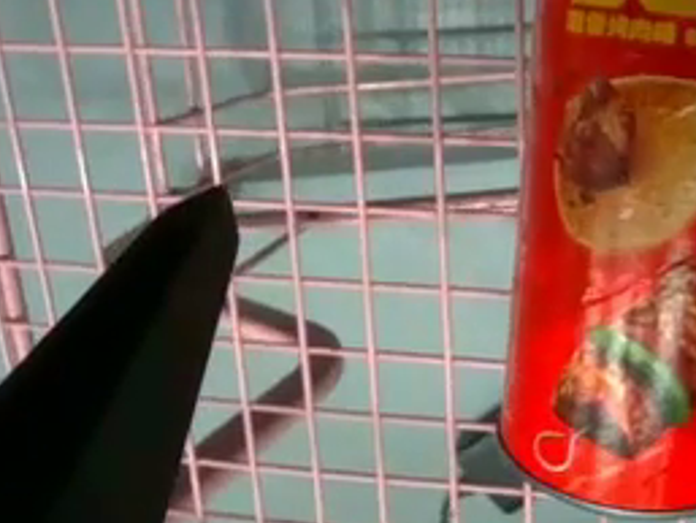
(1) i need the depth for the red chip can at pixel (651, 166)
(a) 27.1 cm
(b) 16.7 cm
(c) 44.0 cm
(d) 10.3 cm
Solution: b
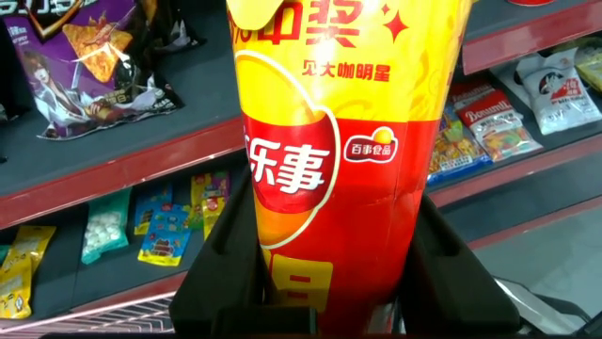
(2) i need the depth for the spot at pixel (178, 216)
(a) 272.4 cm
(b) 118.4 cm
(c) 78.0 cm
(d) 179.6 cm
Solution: c
